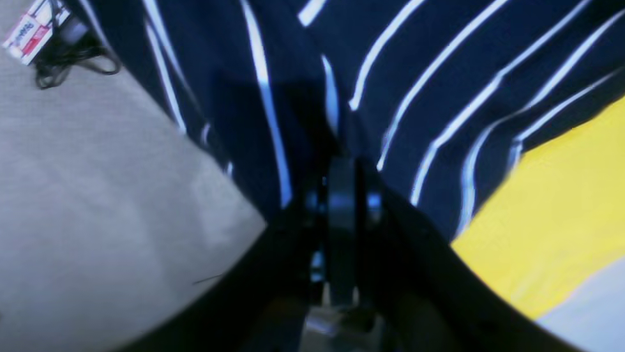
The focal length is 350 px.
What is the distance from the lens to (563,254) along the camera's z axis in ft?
0.843

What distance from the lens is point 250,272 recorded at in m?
0.070

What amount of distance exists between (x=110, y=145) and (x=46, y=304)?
130mm

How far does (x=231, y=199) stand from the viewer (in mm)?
213

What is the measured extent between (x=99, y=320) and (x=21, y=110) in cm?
14.8

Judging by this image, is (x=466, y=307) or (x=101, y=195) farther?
(x=101, y=195)

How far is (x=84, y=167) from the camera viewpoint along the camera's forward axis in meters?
0.196

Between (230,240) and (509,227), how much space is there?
0.194 metres

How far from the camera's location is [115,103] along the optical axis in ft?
0.594

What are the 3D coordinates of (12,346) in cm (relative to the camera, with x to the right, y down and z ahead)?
(-20.7, 11.9, 25.6)

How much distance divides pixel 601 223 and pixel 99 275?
0.356 metres

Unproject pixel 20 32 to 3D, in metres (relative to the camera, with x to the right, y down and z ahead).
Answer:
(-0.123, -0.061, 0.164)

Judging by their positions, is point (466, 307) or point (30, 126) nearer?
point (466, 307)

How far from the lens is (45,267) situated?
8.86 inches

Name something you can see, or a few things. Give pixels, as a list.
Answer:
- T-shirt (449,41)

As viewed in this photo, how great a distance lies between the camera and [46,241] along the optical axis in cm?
21.6

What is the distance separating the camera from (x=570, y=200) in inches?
9.08

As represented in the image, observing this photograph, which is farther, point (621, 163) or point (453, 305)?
point (621, 163)
